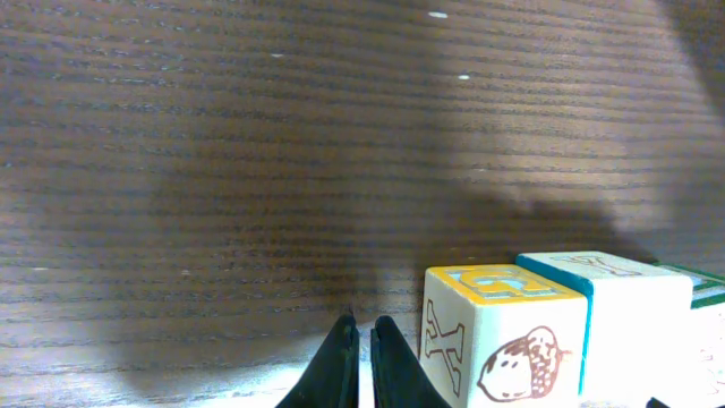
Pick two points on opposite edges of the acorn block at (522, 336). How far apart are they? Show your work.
True span ≈ 4.0 cm
Opposite edges: (421, 336), (583, 336)
Span in the image = 583 − 421 = 162 px
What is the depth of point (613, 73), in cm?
11.5
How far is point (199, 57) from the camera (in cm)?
8.7
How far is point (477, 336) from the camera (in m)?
0.08
